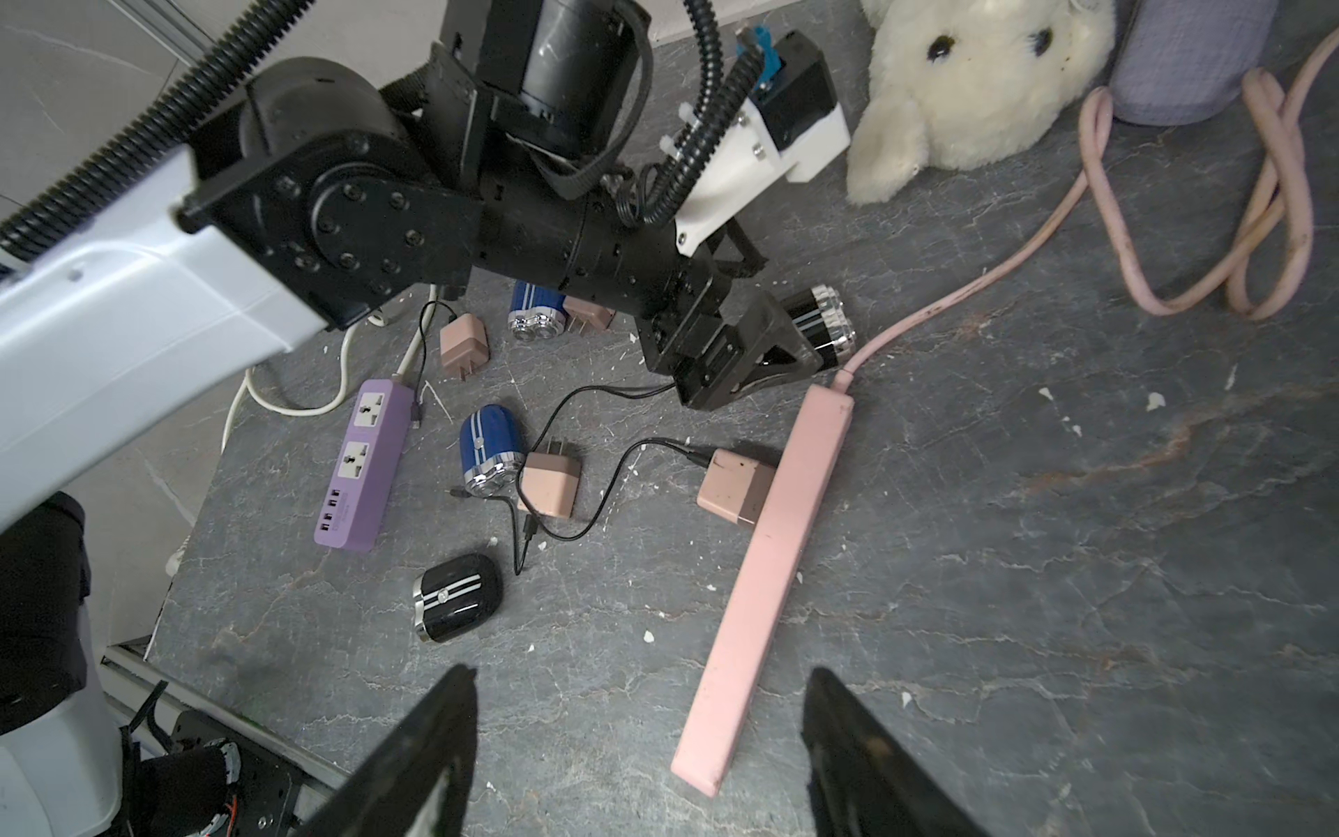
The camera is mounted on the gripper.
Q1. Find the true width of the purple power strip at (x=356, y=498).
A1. 5.7 cm

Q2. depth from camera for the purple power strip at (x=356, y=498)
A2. 44.3 cm

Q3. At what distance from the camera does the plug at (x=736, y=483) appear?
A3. 30.9 cm

